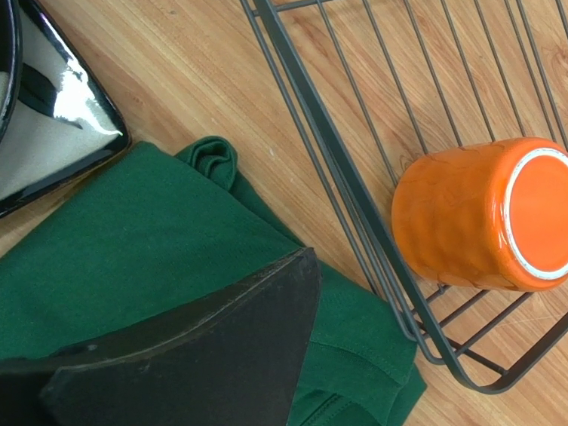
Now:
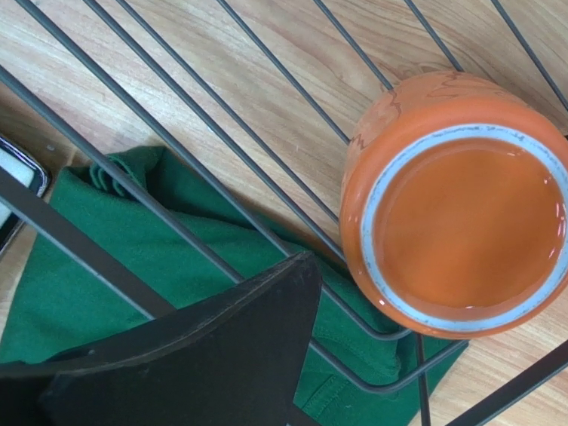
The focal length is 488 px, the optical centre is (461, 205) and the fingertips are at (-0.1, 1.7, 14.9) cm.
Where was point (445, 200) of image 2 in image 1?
[537, 192]
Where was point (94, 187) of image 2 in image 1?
[184, 161]
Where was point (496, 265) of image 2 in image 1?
[553, 239]
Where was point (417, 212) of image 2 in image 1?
[524, 195]
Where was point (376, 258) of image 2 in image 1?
[507, 216]
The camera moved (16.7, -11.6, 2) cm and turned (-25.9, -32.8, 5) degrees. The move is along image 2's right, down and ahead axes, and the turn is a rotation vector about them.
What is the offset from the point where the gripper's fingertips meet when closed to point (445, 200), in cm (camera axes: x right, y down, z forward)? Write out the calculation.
In image 1: (537, 192)
Lens distortion: small
Without the rotation = (537, 192) rotated by (25.9, 32.8, -5) degrees = (932, -135)
Disparity in x = 932 - 445 = 487 px
Pixels from centre = 932 - 461 = 471 px
Depth = (focal length * move right - pixels from centre * move ahead) / disparity = (488 * 16.7 - 471 * 2) / 487 = (8149.6 - 942) / 487 = 7207.6 / 487 = 14.8 cm
Right of the camera = (x - centre x) * depth / focal length = (445 - 461) * 14.8 / 488 = -0.5 cm
Down from the camera = (y - centre y) * depth / focal length = (200 - 205) * 14.8 / 488 = -0.2 cm
Offset = (right, down, depth) - fingertips = (-0.5, -0.2, 14.8) - (-0.1, 1.7, 14.9) = (-0.4, -1.9, -0.1) cm
Between the fingers? maybe
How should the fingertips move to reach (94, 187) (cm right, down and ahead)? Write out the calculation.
In image 1: (184, 161)
Lens distortion: small
Without the rotation = (184, 161) rotated by (25.9, 32.8, -5) degrees = (465, -55)
Disparity in x = 465 - 94 = 371 px
Pixels from centre = 465 - 461 = 4 px
Depth = (focal length * move right - pixels from centre * move ahead) / disparity = (488 * 16.7 - 4 * 2) / 371 = (8149.6 - 8) / 371 = 8141.6 / 371 = 21.9 cm
Right of the camera ≈ -16.7 cm
Down from the camera ≈ -0.8 cm
Offset = (right, down, depth) - fingertips = (-16.7, -0.8, 21.9) - (-0.1, 1.7, 14.9) = (-16.6, -2.5, 7.0) cm
Between the fingers? no
